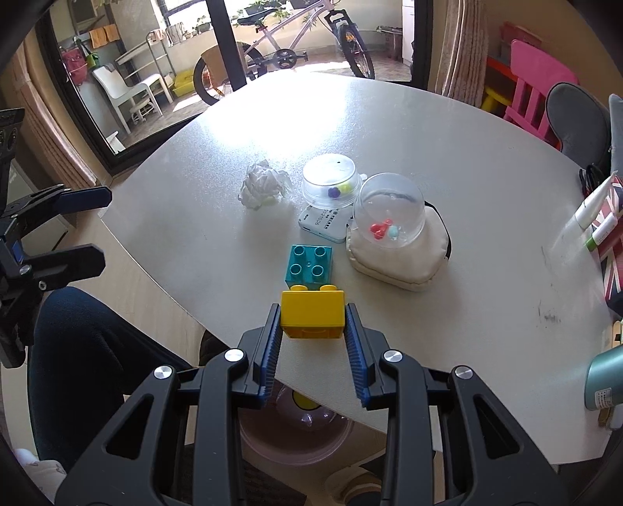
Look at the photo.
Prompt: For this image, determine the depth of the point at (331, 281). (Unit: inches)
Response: 7.4 in

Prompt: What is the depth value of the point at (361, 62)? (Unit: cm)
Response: 130.2 cm

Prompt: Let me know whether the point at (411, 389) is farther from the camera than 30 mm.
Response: Yes

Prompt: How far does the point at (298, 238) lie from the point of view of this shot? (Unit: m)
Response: 0.213 m

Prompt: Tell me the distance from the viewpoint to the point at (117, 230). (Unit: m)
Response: 0.265 m

